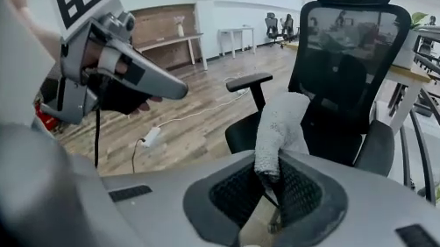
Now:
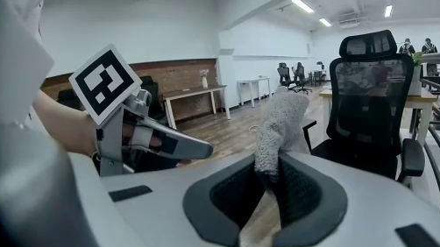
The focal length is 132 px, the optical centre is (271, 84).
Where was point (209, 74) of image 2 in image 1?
[185, 22]
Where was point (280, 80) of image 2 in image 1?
[267, 31]
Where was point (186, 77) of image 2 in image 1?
[160, 26]
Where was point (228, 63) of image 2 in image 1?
[208, 9]
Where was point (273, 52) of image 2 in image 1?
[262, 0]
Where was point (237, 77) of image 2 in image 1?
[218, 25]
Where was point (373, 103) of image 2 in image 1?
[345, 64]
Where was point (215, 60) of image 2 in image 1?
[193, 6]
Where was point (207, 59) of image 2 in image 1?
[184, 4]
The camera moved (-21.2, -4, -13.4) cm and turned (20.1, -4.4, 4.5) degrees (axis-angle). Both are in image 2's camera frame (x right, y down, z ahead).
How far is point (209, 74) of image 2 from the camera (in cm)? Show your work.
Match in image 1: (185, 22)
Lens distortion: too large to triangulate
Depth ~ 307.3 cm
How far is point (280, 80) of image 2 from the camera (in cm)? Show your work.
Match in image 1: (267, 31)
Lens distortion: small
Without the rotation = (267, 31) rotated by (-20.1, 4.4, -4.5) degrees = (275, 80)
Parallax in x = 275 - 280 = -5 px, too small to triangulate
Depth ~ 496.8 cm
